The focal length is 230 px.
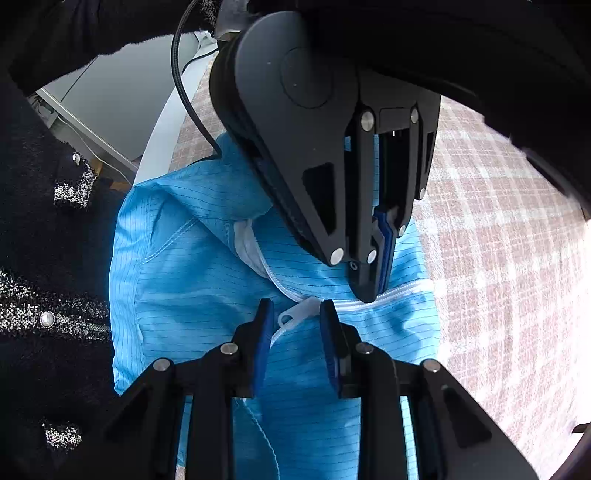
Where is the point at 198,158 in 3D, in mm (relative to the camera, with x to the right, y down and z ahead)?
(-129, -116, 269)

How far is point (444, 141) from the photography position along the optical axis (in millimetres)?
207

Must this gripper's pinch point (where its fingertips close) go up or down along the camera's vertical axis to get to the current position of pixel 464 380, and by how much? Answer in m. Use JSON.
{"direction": "down", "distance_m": 0.084}

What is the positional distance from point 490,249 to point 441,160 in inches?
4.32

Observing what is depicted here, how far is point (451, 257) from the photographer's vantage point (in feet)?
0.565

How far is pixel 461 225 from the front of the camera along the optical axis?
0.583 ft

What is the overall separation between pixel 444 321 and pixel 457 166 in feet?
0.543

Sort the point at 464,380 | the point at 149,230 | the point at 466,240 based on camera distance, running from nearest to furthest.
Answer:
1. the point at 464,380
2. the point at 466,240
3. the point at 149,230

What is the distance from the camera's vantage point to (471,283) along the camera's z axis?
16.0cm

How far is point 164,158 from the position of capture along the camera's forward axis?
0.297m

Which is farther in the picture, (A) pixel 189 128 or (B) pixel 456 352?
(A) pixel 189 128

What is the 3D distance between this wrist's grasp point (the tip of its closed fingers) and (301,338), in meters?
0.039

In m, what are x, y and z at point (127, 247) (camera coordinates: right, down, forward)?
(-0.180, 0.001, 0.198)

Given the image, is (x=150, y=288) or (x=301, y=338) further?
(x=150, y=288)

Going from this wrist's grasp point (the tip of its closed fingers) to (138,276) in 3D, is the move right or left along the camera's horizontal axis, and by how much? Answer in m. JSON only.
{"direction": "left", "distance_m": 0.164}

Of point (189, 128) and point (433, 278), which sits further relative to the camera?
point (189, 128)

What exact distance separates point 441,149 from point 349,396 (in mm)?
259

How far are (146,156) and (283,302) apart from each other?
357 mm

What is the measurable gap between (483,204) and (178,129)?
17.56 inches

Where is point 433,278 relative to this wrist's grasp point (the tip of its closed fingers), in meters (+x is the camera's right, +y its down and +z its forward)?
(0.119, -0.008, 0.042)

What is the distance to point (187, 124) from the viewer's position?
1.011 ft

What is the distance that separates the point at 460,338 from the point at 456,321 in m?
0.017

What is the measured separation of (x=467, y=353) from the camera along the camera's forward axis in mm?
142

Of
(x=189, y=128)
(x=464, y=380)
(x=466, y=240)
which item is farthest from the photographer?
(x=189, y=128)

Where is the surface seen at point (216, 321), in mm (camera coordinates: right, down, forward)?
(-63, 61, 169)

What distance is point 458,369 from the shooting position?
139 mm

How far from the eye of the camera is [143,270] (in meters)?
0.199
